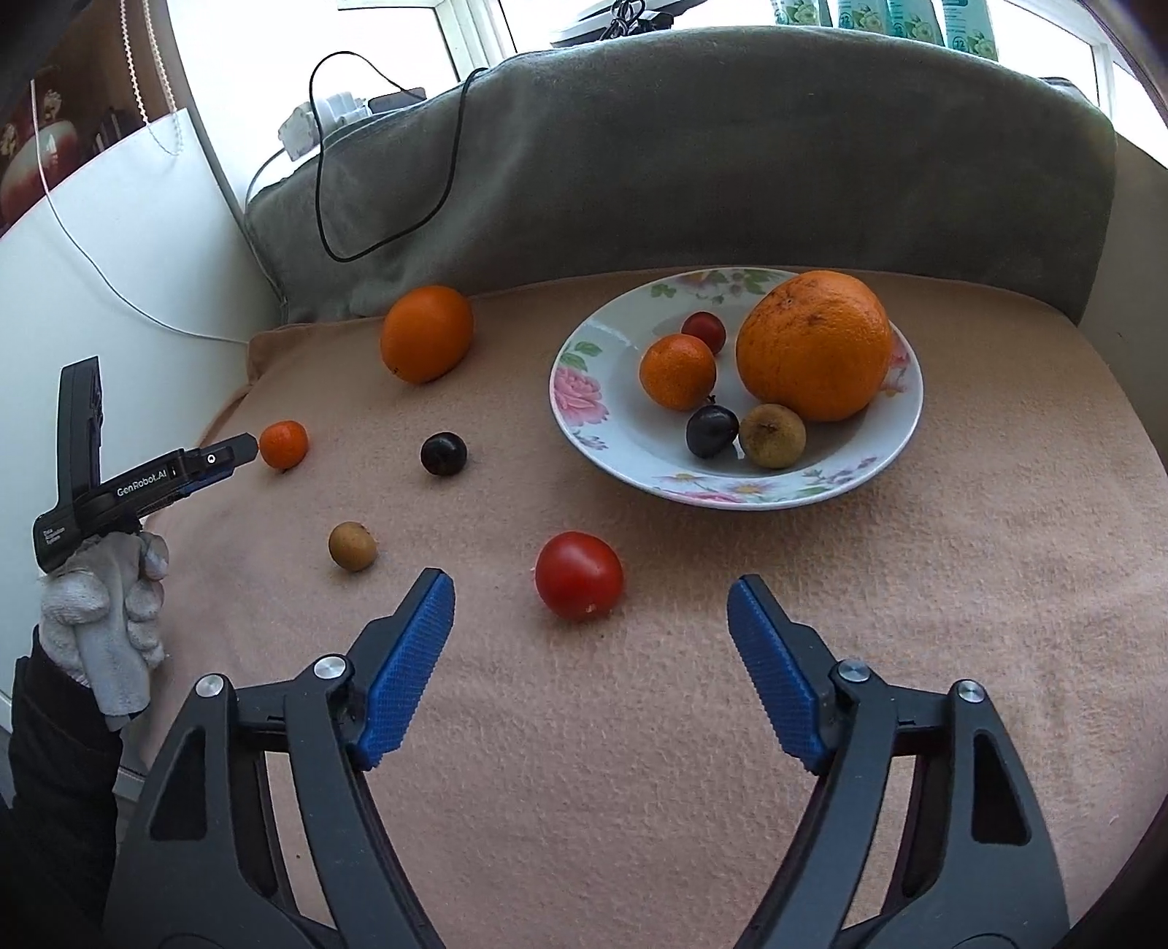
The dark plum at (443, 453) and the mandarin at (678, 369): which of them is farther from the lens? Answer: The dark plum.
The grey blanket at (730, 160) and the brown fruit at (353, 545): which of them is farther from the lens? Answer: The grey blanket.
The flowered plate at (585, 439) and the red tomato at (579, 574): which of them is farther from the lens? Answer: The flowered plate.
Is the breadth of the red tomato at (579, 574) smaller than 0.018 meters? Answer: No.
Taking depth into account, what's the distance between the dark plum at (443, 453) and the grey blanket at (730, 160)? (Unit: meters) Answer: ~0.246 meters.
